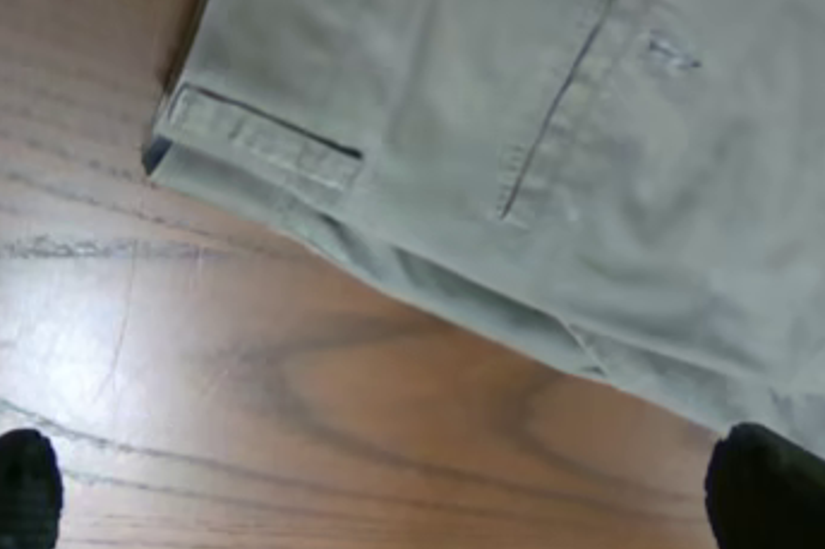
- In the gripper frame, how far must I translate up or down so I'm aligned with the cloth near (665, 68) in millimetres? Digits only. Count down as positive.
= -3
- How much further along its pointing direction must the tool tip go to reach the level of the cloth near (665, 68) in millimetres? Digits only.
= 156
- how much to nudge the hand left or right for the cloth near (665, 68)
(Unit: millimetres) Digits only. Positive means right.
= 84
